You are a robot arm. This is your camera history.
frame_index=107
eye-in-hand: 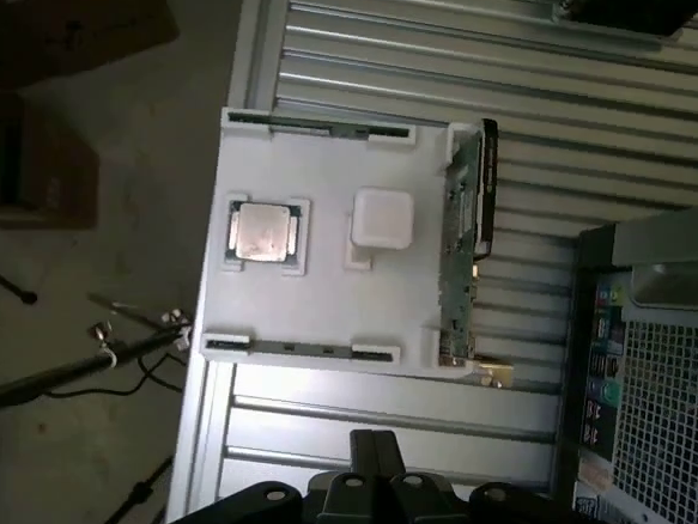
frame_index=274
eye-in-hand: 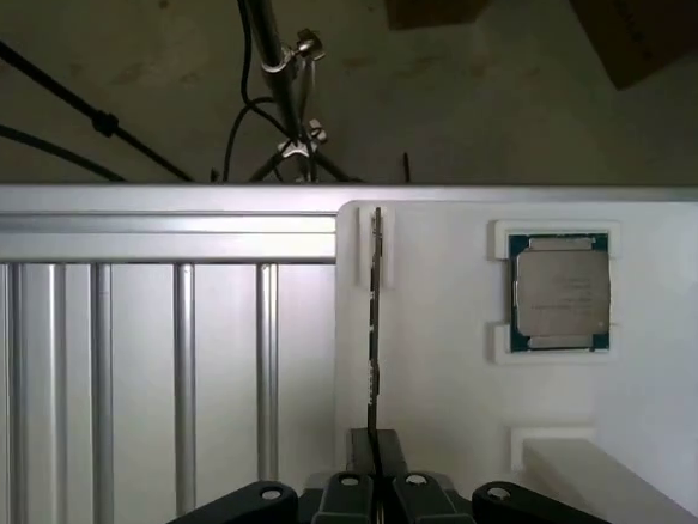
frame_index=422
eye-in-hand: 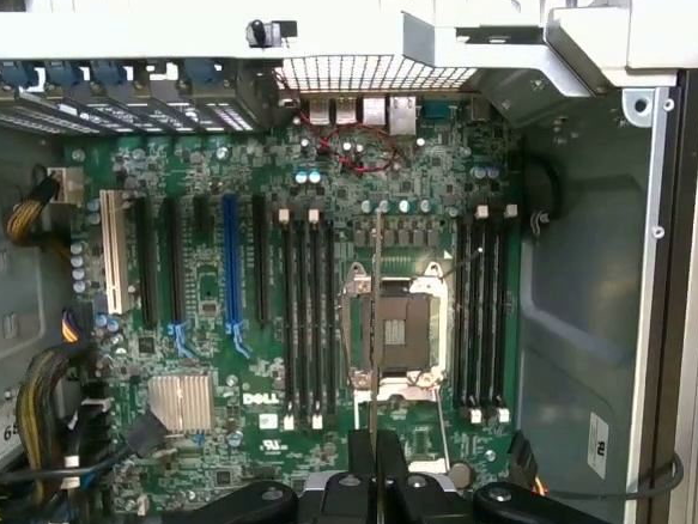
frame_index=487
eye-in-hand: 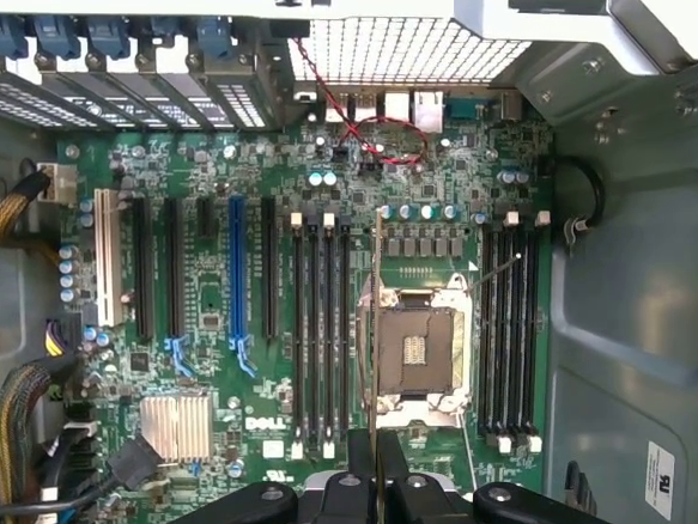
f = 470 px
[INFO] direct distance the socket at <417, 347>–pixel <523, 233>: 10.3 centimeters.
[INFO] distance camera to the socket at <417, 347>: 31.7 centimeters.
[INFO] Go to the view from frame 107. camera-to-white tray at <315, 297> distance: 35.9 centimeters.
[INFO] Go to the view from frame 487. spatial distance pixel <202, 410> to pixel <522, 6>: 28.4 centimeters.
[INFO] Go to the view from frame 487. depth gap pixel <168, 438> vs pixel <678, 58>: 13.7 centimeters.
